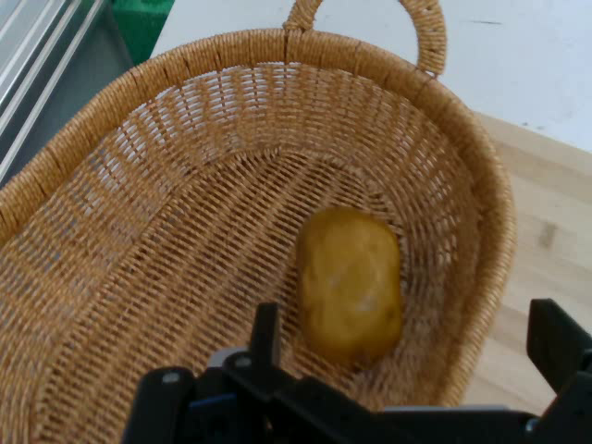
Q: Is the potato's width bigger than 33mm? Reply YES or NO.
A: YES.
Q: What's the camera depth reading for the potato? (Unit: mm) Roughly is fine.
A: About 289mm.
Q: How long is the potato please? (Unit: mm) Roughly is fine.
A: About 94mm.
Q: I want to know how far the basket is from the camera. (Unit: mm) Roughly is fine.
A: About 371mm.
